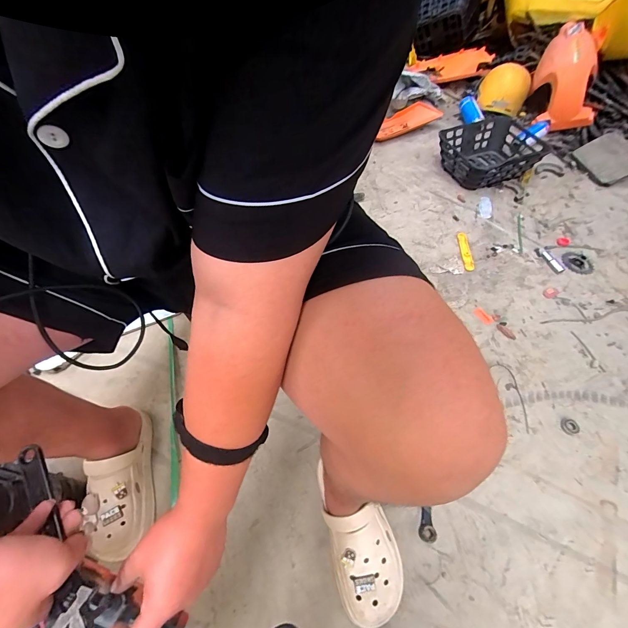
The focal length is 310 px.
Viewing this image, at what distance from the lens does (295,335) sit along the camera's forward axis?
250 millimetres

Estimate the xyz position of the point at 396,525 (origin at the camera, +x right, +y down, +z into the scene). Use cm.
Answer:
(15.8, 40.7, 59.3)

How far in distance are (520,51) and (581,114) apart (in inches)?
16.68

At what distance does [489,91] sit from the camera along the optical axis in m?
1.24

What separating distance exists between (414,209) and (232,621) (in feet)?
3.67

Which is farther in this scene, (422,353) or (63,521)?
(63,521)

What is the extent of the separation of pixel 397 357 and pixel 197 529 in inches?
10.48

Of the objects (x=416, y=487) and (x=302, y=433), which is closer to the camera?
(x=416, y=487)

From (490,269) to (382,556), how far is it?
2.510ft

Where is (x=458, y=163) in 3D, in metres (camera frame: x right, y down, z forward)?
(0.483, -0.503, 1.035)

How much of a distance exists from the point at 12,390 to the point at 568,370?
1.06 m

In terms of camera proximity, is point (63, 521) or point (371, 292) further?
point (63, 521)

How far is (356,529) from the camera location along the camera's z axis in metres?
0.50

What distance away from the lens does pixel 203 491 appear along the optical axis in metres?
0.28

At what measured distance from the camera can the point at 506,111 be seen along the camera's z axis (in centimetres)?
119.8

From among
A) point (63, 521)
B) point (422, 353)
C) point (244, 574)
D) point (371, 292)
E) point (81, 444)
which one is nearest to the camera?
point (422, 353)

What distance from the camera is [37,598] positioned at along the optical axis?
243 mm

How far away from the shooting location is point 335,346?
22.1 centimetres

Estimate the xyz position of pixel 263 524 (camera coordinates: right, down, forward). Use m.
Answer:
(-0.097, 0.411, 0.602)

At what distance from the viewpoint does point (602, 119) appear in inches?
42.68

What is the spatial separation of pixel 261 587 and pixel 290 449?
0.755 ft

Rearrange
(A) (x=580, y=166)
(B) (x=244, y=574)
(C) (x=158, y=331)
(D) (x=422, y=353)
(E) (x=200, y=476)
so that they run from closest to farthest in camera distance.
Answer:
(D) (x=422, y=353) → (E) (x=200, y=476) → (B) (x=244, y=574) → (C) (x=158, y=331) → (A) (x=580, y=166)

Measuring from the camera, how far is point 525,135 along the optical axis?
1063 mm
